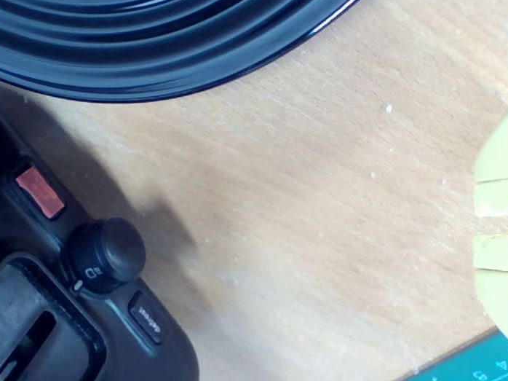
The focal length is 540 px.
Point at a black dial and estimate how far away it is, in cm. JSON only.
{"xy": [106, 254], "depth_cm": 23.9}
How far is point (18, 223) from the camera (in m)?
0.232
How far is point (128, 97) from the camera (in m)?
0.238
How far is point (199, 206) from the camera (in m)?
0.286
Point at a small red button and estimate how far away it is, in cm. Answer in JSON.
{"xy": [40, 191], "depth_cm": 24.4}
